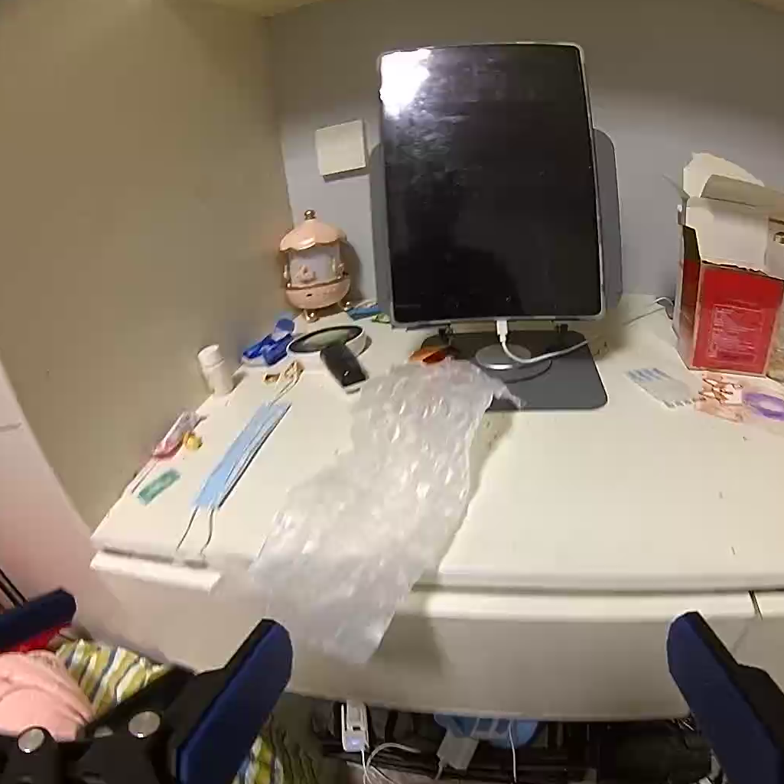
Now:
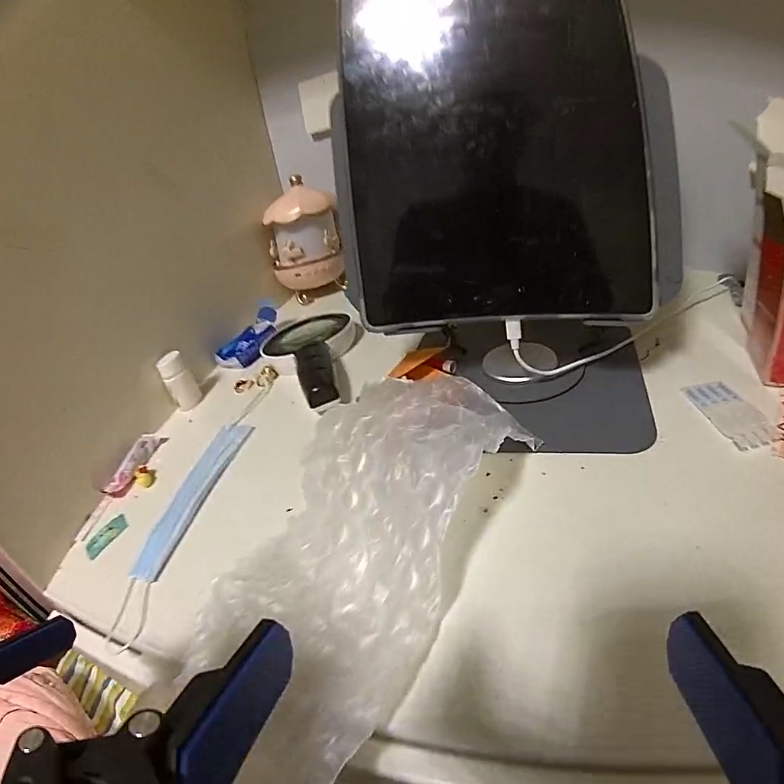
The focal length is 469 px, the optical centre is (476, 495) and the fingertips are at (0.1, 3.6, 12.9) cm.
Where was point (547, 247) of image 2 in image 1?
[525, 270]
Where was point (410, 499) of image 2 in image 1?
[443, 427]
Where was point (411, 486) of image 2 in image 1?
[443, 417]
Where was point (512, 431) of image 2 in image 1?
[507, 392]
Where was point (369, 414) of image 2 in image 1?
[403, 378]
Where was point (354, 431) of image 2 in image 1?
[395, 388]
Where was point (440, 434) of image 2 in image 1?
[461, 387]
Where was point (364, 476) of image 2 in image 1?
[404, 416]
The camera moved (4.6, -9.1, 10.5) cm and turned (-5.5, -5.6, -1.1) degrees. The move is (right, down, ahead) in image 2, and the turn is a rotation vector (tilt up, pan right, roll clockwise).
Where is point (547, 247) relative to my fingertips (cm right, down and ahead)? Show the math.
Same point in image 1: (525, 270)
Lens distortion: too large to triangulate
Depth ≈ 28.9 cm
Right of the camera ≈ 4.9 cm
Down from the camera ≈ -17.1 cm
Offset = (right, down, depth) − fingertips = (4.9, -17.1, 28.9) − (0.1, 3.6, 12.9) = (4.8, -20.7, 16.0) cm
Between the fingers? no
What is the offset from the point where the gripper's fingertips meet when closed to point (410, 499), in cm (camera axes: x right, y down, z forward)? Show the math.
Same point in image 1: (443, 427)
Lens distortion: small
Without the rotation = (443, 427) rotated by (5.5, 5.6, 1.1) degrees = (491, 380)
Disparity in y = 380 − 499 = -119 px
Pixels from centre = 380 − 495 = -115 px
Depth = (focal length × move down − pixels from centre × move ahead) / disparity = (469 × (-9.1) − (-115) × 10.5) / (-119) = (-4267.9 − (-1207.5)) / (-119) = -3060.4 / (-119) = 25.7 cm
Right of the camera = (x − centre x) × depth / focal length = (410 − 476) × 25.7 / 469 = -3.6 cm
Down from the camera = (y − centre y) × depth / focal length = (499 − 495) × 25.7 / 469 = 0.2 cm
Offset = (right, down, depth) − fingertips = (-3.6, 0.2, 25.7) − (0.1, 3.6, 12.9) = (-3.7, -3.4, 12.8) cm
Between the fingers? no
